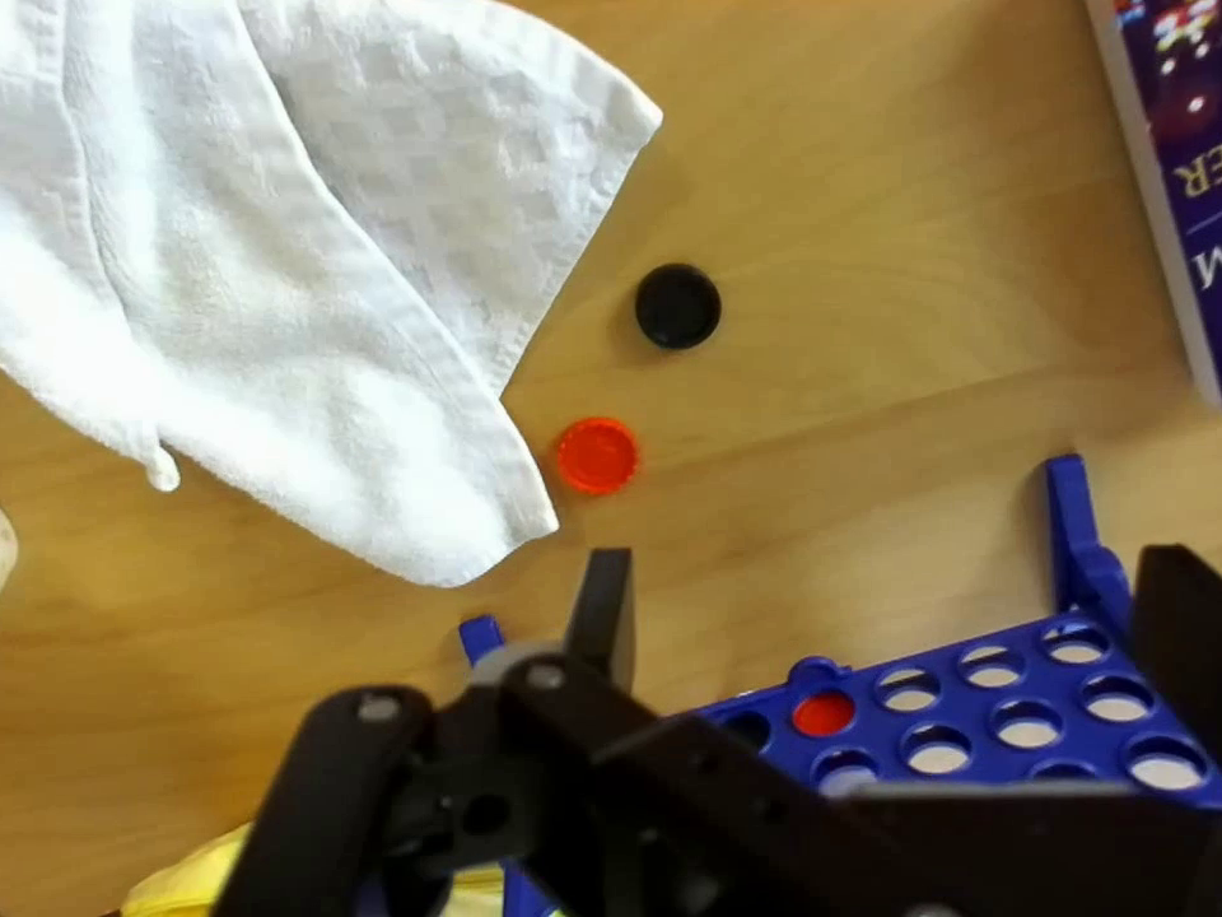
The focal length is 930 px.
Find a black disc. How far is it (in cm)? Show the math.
Pixel: (677, 305)
Endpoints: (634, 306), (721, 306)
Apparent size = 721 - 634 = 87 px
Real size ≈ 3.2 cm
Distance = focal length · real size / apparent size = 930 · 3.2 / 87 = 34.2 cm
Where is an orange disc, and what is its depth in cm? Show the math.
Pixel: (596, 454)
Endpoints: (555, 457), (639, 457)
Apparent size = 639 - 555 = 84 px
Real size ≈ 3.3 cm
Distance = focal length · real size / apparent size = 930 · 3.3 / 84 = 36.5 cm
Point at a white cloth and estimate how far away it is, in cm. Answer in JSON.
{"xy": [276, 256], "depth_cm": 30.0}
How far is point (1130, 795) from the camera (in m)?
0.096
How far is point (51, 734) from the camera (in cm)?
40.3
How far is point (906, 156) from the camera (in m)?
0.333
